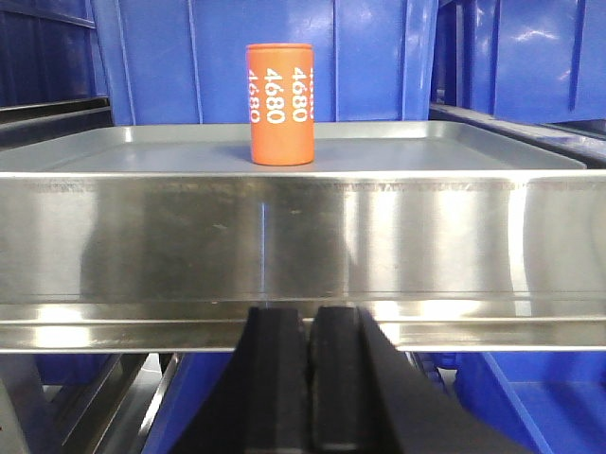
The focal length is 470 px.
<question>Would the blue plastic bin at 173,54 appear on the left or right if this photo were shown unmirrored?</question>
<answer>Left</answer>
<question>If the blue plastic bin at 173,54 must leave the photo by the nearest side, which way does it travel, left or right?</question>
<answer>Left</answer>
